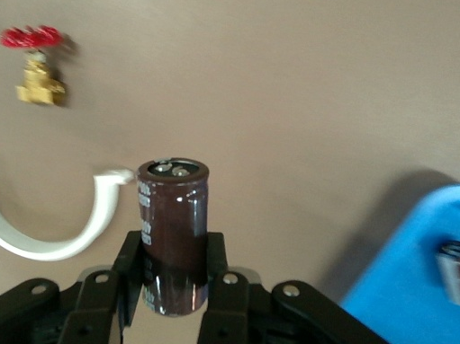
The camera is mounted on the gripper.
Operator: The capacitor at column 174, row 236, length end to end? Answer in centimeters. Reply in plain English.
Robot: 6.7 cm or so.
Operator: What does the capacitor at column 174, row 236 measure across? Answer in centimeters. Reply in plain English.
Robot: Maybe 2.7 cm.
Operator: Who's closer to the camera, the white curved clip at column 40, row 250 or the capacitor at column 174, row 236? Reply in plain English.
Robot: The capacitor, by the look of it.
